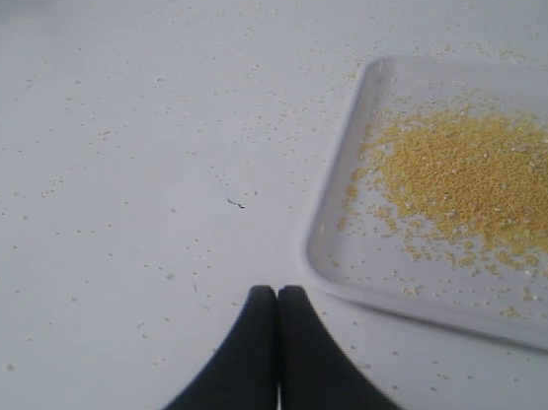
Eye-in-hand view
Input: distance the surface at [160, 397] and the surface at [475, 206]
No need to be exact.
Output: about 0.22 meters
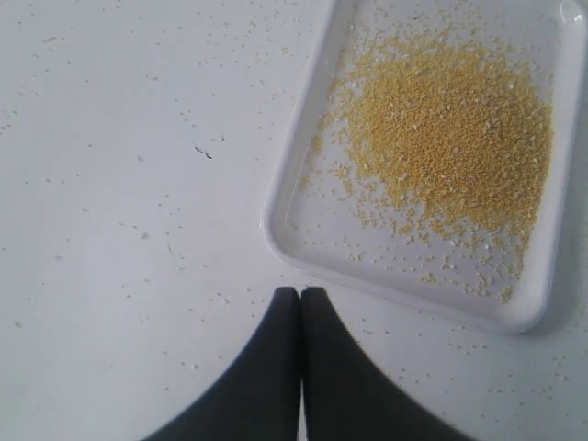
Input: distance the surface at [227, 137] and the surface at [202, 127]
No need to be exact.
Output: about 0.02 meters
